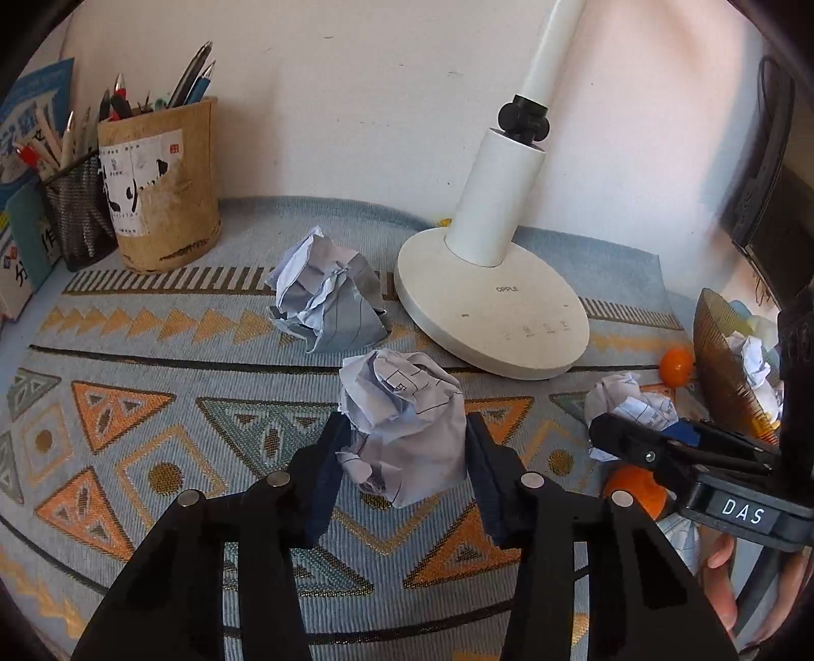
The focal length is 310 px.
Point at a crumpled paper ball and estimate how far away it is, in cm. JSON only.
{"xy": [407, 407], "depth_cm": 10.4}
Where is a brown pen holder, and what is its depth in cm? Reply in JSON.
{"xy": [163, 188], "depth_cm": 13.8}
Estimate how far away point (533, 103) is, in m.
0.15
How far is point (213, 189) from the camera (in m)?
0.19
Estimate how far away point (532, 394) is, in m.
0.18
